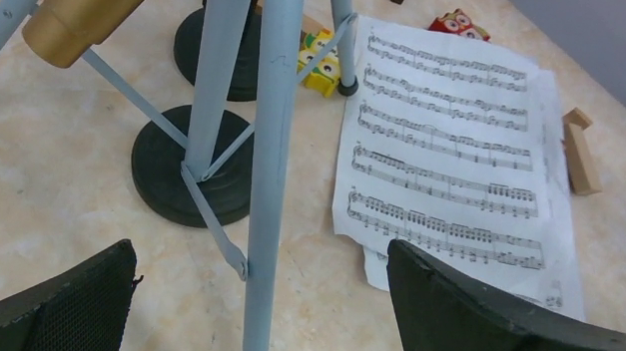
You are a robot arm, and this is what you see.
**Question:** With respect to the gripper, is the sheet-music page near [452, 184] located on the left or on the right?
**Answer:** right

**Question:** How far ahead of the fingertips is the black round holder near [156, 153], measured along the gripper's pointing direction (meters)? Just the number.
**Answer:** 0.160

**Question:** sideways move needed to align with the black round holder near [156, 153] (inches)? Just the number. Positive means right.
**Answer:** -3.2

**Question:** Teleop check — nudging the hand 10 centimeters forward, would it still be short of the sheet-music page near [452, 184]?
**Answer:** Yes

